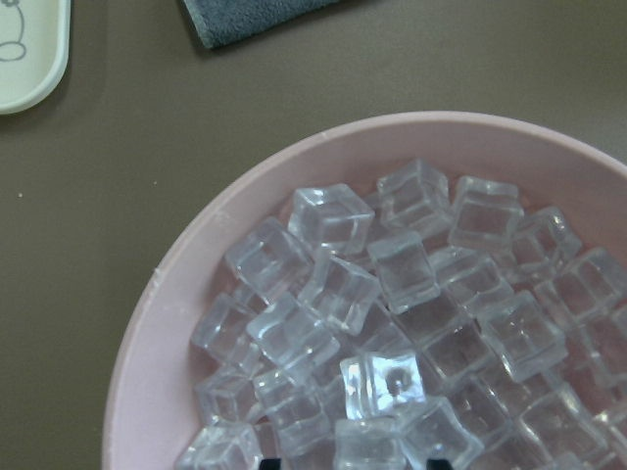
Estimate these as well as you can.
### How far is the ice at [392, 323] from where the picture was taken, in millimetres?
175

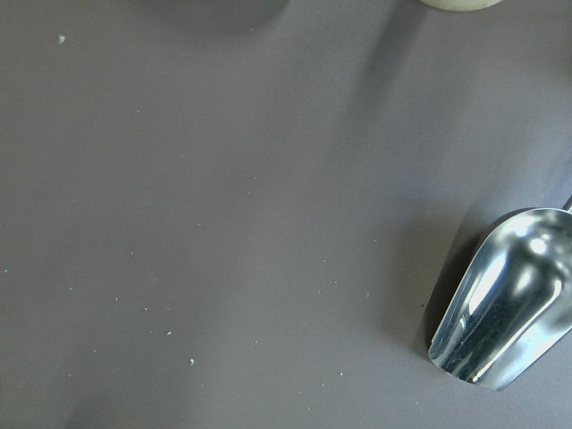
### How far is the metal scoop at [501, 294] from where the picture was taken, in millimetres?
317

